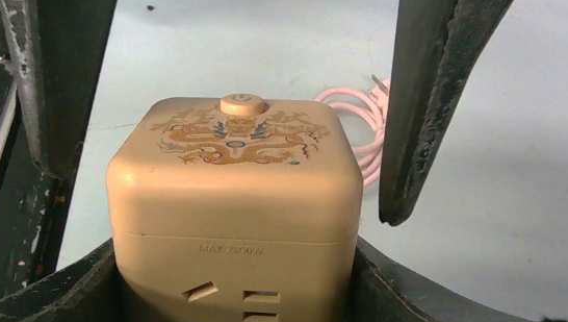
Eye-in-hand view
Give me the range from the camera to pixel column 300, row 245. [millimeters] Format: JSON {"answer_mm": 97}
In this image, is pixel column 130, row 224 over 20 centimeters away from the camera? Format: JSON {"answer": false}
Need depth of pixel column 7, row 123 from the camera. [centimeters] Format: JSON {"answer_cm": 39}
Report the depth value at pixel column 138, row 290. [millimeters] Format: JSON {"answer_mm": 101}
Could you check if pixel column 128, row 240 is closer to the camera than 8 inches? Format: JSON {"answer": true}
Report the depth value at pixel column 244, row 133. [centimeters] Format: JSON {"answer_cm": 11}
